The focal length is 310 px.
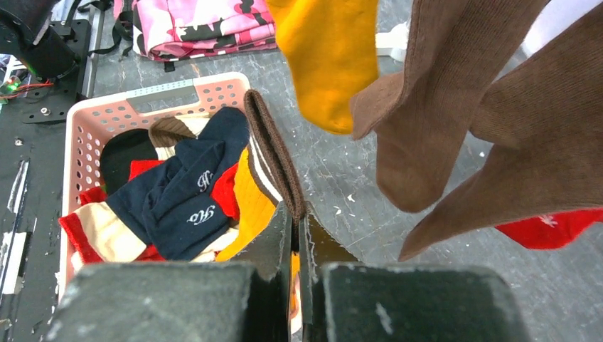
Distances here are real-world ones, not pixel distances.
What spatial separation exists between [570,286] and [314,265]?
0.449 meters

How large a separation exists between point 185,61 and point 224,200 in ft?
0.881

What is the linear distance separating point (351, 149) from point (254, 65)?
0.207 metres

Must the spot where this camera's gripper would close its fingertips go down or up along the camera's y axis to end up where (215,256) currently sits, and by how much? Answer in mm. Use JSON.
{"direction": "down", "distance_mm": 74}

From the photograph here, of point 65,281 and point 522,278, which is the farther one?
point 522,278

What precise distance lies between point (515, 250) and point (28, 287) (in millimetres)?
583

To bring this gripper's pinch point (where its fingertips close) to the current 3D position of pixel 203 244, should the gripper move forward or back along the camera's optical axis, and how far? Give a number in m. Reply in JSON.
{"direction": "forward", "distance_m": 0.180}

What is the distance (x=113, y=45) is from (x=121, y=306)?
0.580m

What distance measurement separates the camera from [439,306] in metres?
0.031

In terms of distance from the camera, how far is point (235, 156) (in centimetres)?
39.0

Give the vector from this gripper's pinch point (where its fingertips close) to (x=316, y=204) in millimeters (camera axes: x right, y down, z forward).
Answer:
(23, 25, 250)

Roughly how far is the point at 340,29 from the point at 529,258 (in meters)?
0.367

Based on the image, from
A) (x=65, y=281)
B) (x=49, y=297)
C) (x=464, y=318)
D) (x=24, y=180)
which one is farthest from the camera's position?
(x=24, y=180)

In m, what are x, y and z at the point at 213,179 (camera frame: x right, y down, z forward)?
(-0.104, 0.010, 0.372)

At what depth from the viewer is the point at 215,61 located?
492 millimetres

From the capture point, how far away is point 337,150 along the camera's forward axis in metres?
0.433

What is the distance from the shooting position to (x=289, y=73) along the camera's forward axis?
19.14 inches

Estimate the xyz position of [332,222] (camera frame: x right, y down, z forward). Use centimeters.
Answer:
(4.1, 6.4, 39.1)

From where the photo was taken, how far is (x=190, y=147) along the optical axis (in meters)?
0.387

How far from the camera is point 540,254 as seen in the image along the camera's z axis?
1.248 feet

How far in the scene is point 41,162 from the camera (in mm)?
411

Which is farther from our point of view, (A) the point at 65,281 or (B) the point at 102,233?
(B) the point at 102,233

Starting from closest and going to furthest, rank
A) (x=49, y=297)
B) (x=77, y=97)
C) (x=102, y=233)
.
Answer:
(x=102, y=233)
(x=49, y=297)
(x=77, y=97)

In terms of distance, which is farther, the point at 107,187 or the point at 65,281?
the point at 107,187

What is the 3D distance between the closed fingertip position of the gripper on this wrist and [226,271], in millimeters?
116

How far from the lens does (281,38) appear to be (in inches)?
9.23

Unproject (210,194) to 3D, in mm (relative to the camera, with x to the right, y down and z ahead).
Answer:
(-107, 27, 367)
